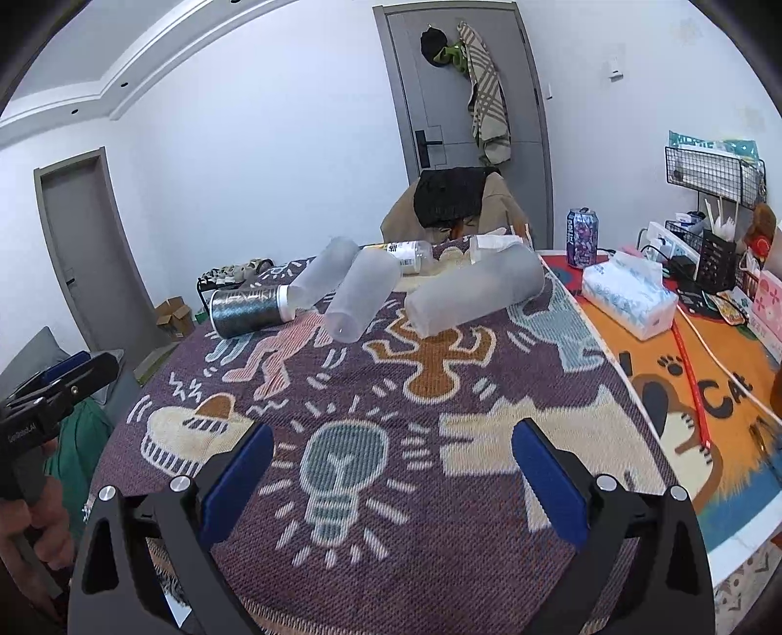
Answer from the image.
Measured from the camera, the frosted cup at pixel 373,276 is 43.8 centimetres away.
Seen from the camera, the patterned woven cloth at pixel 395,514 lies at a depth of 19.7 centimetres.
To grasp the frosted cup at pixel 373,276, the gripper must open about 6.5 centimetres.
